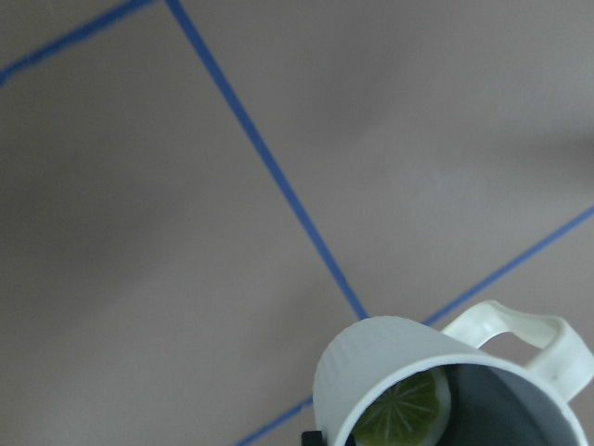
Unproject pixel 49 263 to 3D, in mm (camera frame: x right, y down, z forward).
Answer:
(-207, 32, 360)

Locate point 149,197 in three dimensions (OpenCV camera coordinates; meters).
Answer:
(-0.125, -0.024, 0.367)

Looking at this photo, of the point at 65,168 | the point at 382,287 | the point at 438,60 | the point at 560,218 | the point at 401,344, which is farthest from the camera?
the point at 560,218

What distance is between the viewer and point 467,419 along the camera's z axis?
22.7 cm

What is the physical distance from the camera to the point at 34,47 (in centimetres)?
32.3

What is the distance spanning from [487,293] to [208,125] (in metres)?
0.341

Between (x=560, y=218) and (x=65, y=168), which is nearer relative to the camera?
(x=65, y=168)

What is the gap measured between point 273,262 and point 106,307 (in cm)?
15.2

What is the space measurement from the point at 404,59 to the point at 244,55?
14.4cm

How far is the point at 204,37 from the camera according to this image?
0.349 metres

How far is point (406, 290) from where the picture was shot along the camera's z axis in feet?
1.464

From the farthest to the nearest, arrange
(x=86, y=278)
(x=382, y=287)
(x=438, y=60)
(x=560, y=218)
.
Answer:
1. (x=560, y=218)
2. (x=382, y=287)
3. (x=438, y=60)
4. (x=86, y=278)

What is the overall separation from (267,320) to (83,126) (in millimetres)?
233

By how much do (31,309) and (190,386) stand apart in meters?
0.157

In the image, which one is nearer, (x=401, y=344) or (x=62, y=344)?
(x=401, y=344)

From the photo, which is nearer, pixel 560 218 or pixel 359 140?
pixel 359 140

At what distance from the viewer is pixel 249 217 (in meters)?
0.391

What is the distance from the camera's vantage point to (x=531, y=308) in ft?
1.608

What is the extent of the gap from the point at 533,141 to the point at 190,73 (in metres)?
0.341

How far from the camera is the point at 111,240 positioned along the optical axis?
0.368 m

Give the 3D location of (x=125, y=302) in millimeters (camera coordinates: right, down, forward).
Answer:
(-152, 68, 382)

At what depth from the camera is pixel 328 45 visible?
372 millimetres

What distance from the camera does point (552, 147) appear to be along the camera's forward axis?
0.447m
